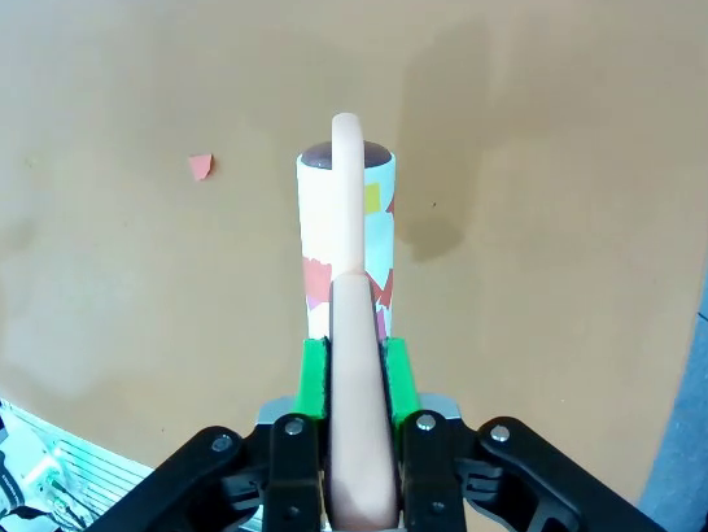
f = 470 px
<question>For pixel x=119, y=332 and pixel x=633, y=491, how much farther from the camera is the first (centimetres)? Leave out the unit.</question>
<answer>14.0</answer>
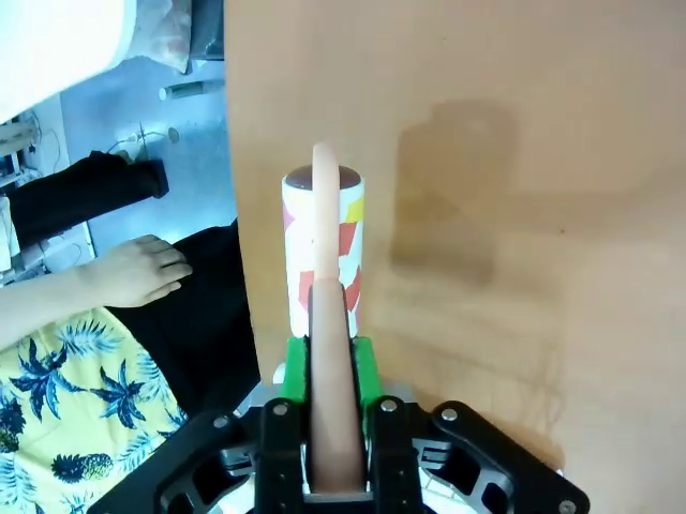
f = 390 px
<question>For pixel x=45, y=462 and pixel x=587, y=433, how much farther from the camera is the first (centimetres)? Leave out the unit.</question>
<answer>10.5</answer>
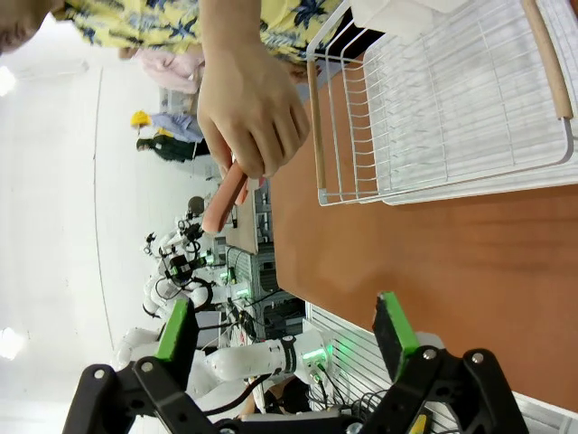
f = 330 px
<question>For pixel x=33, y=68 and pixel x=491, y=301, how much farther from the camera is the first (centimetres)? Leave out the unit.</question>
<answer>343.5</answer>
